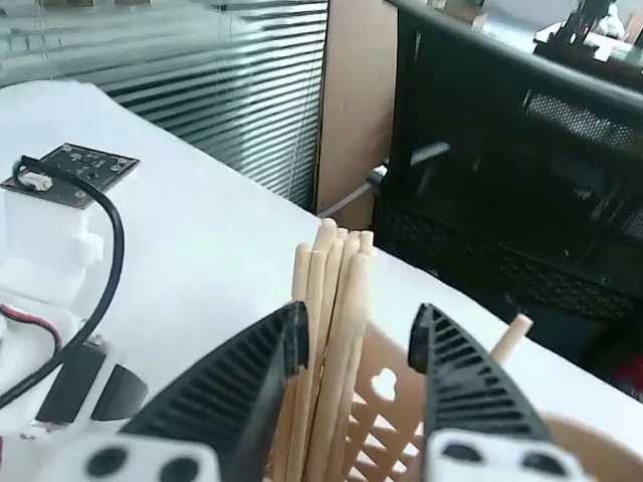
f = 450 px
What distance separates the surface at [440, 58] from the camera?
Roughly 0.517 m.
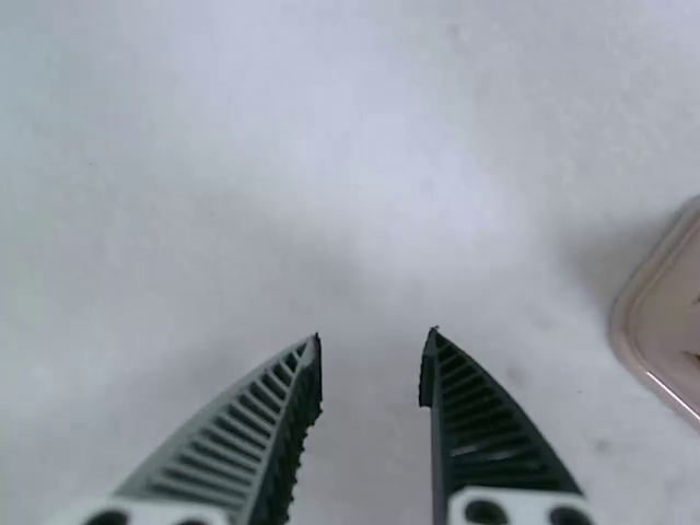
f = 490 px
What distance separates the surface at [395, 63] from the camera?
Roughly 0.164 m.
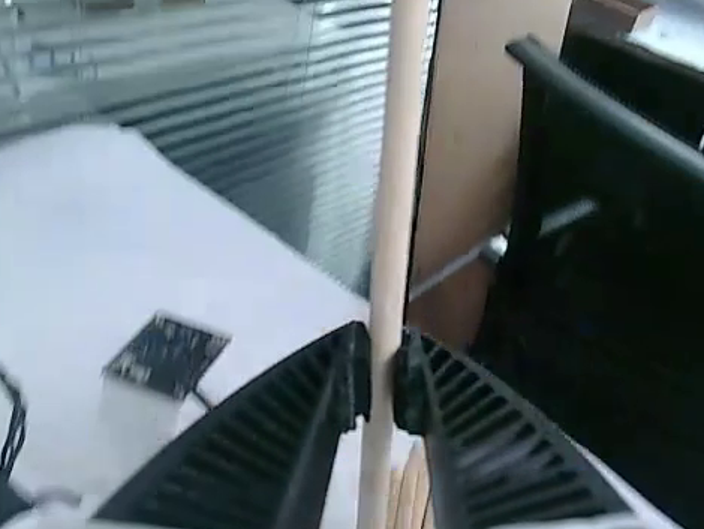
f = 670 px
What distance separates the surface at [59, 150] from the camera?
Roughly 0.701 m.
